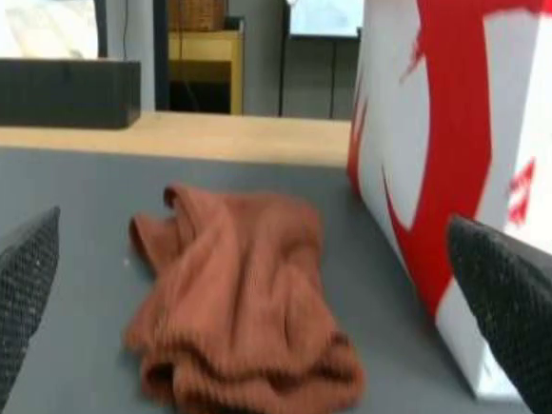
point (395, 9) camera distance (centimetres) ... 32
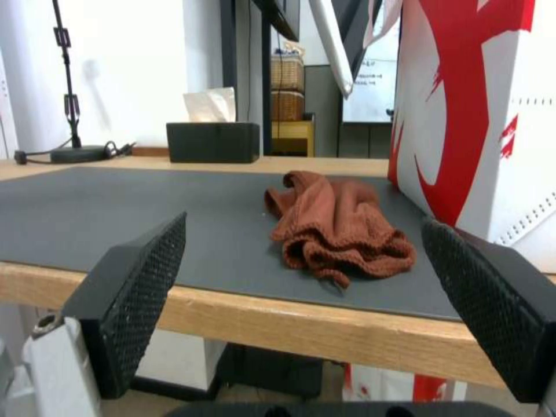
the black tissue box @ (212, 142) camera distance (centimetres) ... 73
